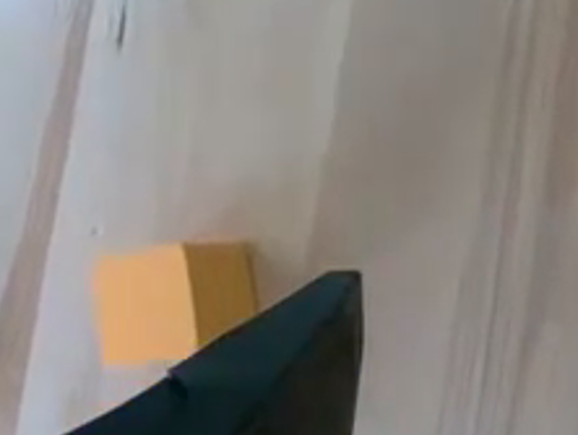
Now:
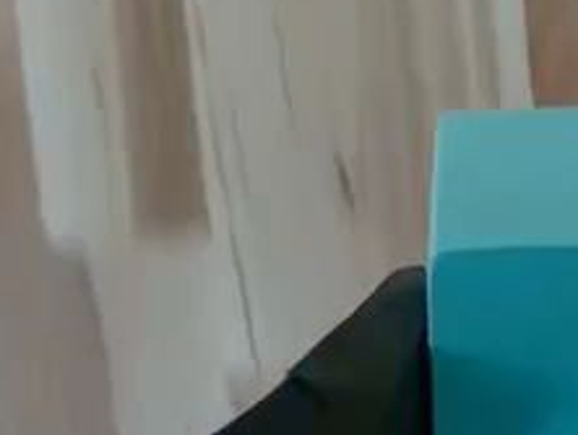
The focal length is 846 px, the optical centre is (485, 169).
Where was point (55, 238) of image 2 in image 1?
out of view
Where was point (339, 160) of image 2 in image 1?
out of view
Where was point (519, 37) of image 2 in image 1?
out of view
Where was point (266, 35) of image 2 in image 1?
out of view
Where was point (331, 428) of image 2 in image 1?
on the gripper
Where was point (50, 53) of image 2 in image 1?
out of view
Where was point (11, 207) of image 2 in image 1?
out of view
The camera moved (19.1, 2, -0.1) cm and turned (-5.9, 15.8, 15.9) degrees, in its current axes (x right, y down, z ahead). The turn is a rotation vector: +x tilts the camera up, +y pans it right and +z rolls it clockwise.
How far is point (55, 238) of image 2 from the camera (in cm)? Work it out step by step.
Same point in image 1: out of view, so can't triangulate
Depth ≈ 22.5 cm
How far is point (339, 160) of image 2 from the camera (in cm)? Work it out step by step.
Same point in image 1: out of view, so can't triangulate
Depth ≈ 22.4 cm
